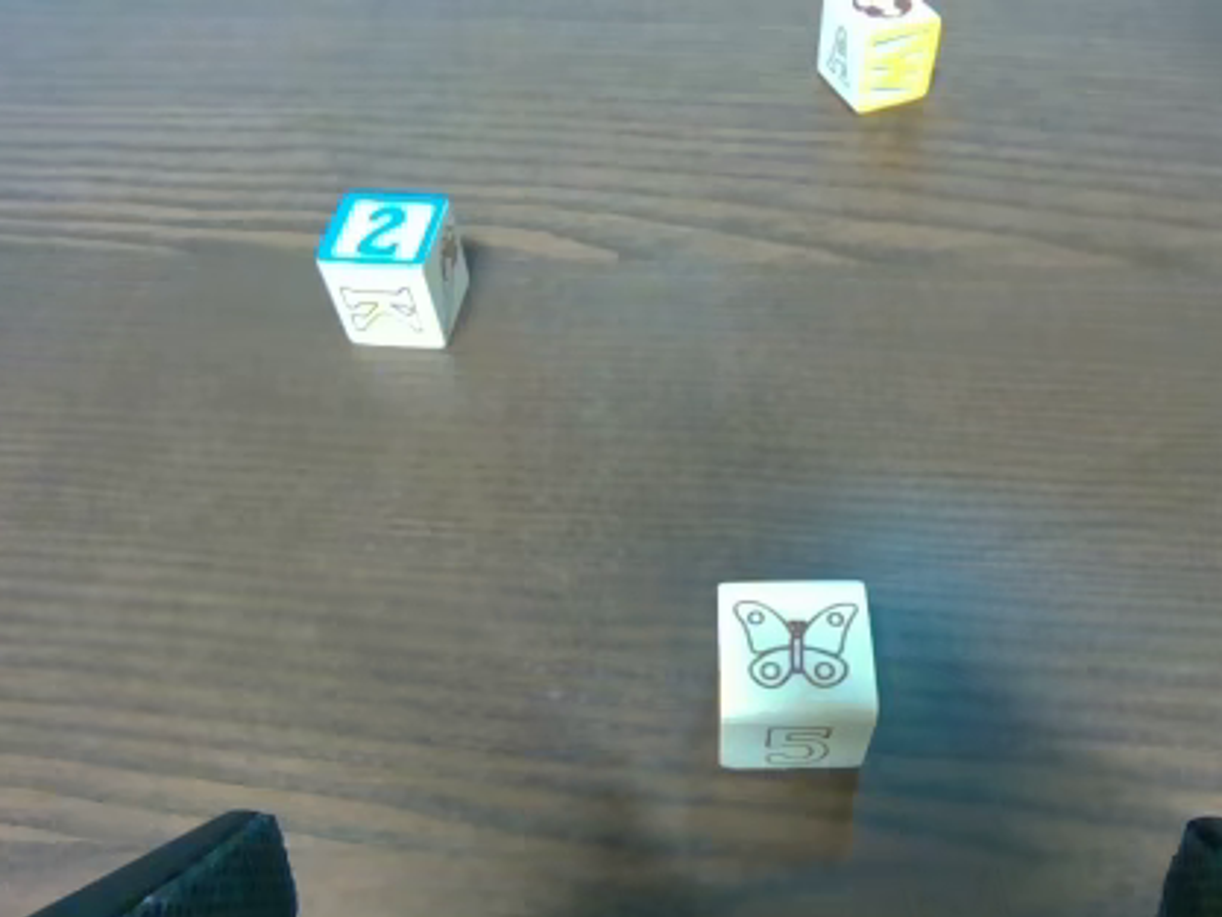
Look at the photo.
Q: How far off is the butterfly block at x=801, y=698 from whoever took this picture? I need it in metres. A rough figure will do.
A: ~0.18 metres
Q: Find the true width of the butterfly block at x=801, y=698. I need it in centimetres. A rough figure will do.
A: ~3 centimetres
